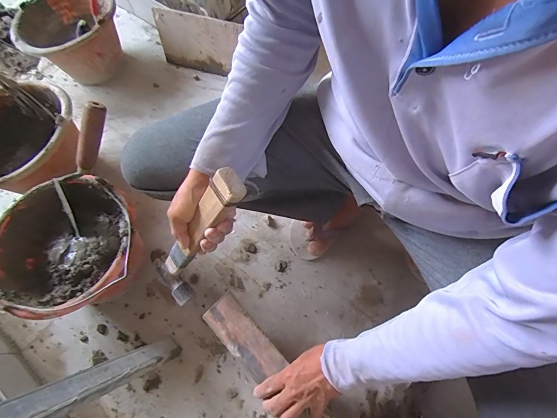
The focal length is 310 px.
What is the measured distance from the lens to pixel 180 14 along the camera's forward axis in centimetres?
77.4

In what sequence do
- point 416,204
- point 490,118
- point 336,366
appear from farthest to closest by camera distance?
point 336,366, point 416,204, point 490,118

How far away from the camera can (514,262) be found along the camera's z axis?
245 mm

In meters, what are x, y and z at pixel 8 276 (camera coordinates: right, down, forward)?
(-0.446, 0.112, 0.523)

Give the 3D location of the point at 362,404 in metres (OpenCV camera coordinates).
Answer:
(0.144, 0.335, 0.540)

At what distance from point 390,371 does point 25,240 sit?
2.041 feet

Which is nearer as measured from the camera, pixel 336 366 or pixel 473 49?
pixel 473 49

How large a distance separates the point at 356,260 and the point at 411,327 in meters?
0.299

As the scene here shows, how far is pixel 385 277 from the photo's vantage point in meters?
0.624

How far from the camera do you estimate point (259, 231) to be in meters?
0.677

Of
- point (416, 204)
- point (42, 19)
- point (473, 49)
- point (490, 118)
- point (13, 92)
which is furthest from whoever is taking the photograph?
point (42, 19)

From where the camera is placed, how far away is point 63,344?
0.601 metres

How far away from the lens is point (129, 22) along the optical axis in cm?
95.5

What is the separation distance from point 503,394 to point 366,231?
0.357 metres

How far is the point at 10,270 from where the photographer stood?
55.1 cm

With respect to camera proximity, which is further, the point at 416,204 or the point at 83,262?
the point at 83,262

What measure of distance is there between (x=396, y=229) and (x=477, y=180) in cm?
20.3

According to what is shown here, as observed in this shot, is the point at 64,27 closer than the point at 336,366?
No

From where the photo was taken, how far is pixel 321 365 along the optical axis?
0.435 meters

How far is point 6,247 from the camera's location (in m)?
0.536

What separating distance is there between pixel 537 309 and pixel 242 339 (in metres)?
0.405

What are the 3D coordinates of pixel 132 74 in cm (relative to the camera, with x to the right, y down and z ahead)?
(-40.4, -37.2, 86.1)
